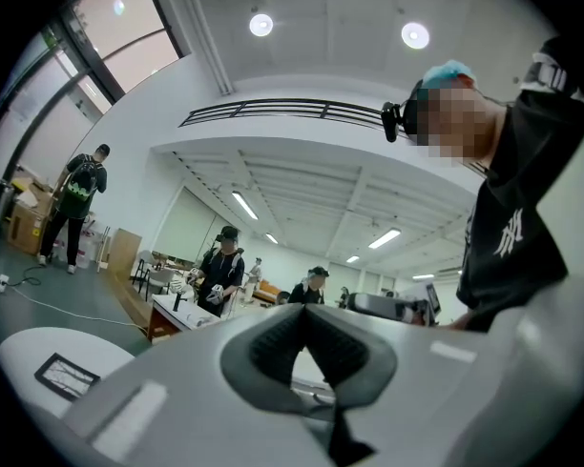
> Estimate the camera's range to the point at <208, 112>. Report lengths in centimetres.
227.5 cm
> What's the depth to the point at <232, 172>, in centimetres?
267.9 cm
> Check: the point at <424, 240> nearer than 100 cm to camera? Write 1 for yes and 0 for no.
0
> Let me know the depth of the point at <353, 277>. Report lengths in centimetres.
558.3 cm
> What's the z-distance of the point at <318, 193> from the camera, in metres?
2.504 m
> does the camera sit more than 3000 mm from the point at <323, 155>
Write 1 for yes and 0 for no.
0
